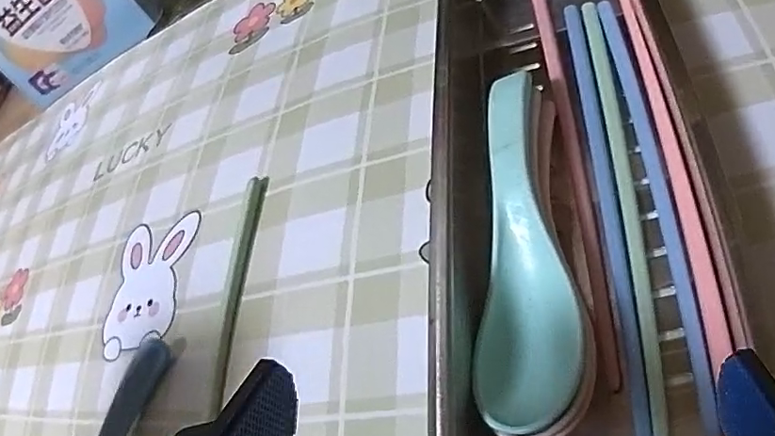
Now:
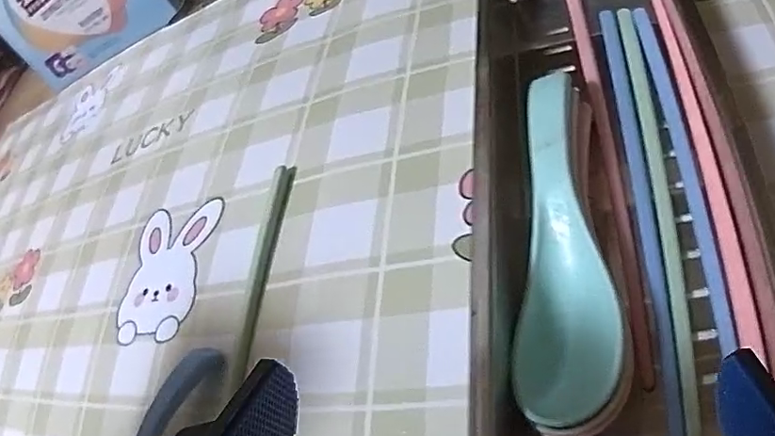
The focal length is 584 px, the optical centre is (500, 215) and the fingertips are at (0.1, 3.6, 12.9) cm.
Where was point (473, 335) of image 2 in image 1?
[431, 343]
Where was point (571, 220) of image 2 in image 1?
[530, 223]
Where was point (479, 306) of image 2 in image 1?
[437, 314]
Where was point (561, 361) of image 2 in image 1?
[522, 366]
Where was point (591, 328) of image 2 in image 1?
[552, 331]
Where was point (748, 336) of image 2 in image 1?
[716, 335]
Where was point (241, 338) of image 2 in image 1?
[218, 351]
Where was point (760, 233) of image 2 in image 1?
[720, 229]
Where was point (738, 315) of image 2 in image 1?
[705, 314]
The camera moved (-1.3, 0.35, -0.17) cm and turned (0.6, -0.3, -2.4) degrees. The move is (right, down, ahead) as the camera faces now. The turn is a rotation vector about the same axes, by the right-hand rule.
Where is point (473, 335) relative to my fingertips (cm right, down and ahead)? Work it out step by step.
In image 1: (431, 343)
Lens distortion: small
Corrected for the turn = (431, 343) rotated by (-0.6, 0.3, 2.4) degrees = (429, 346)
Shift in x = 429 − 473 = -44 px
Pixels from centre = 429 − 500 = -71 px
Depth = (focal length × move right − pixels from centre × move ahead) ÷ shift = (584 × (-1.3) − (-71) × (-0.17)) ÷ (-44) = (-759.2 − 12.07) ÷ (-44) = -771.27 ÷ (-44) = 17.5 cm
Right of the camera = (x − centre x) × depth ÷ focal length = (473 − 500) × 17.5 ÷ 584 = -0.8 cm
Down from the camera = (y − centre y) × depth ÷ focal length = (335 − 215) × 17.5 ÷ 584 = 3.6 cm
Offset = (right, down, depth) − fingertips = (-0.8, 3.6, 17.5) − (0.1, 3.6, 12.9) = (-0.9, 0.0, 4.6) cm
Between the fingers? no
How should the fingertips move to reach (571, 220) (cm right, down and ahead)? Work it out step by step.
In image 1: (530, 223)
Lens distortion: small
Corrected for the turn = (530, 223) rotated by (-0.6, 0.3, 2.4) degrees = (533, 230)
Shift in x = 533 − 571 = -38 px
Pixels from centre = 533 − 500 = 33 px
Depth = (focal length × move right − pixels from centre × move ahead) ÷ shift = (584 × (-1.3) − 33 × (-0.17)) ÷ (-38) = (-759.2 − (-5.61)) ÷ (-38) = -753.59 ÷ (-38) = 19.8 cm
Right of the camera = (x − centre x) × depth ÷ focal length = (571 − 500) × 19.8 ÷ 584 = 2.4 cm
Down from the camera = (y − centre y) × depth ÷ focal length = (220 − 215) × 19.8 ÷ 584 = 0.2 cm
Offset = (right, down, depth) − fingertips = (2.4, 0.2, 19.8) − (0.1, 3.6, 12.9) = (2.3, -3.4, 6.9) cm
Between the fingers? no
